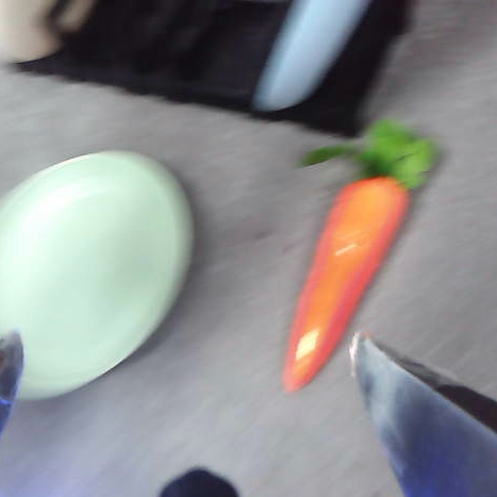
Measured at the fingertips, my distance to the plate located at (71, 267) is 29.0 cm.
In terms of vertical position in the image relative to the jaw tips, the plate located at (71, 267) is further up.
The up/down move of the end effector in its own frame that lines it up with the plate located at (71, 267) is 8.5 cm down.
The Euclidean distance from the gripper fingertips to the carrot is 19.1 cm.
